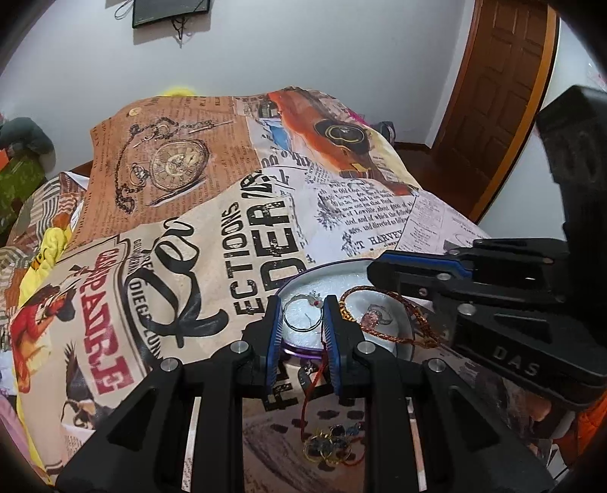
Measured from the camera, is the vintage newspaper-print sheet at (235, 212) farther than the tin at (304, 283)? Yes
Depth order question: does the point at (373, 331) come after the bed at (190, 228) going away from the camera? No
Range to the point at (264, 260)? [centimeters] 20.4 centimeters
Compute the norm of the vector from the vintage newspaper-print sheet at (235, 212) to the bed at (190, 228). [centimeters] 6.7 centimeters
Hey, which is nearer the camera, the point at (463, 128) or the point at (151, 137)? The point at (151, 137)
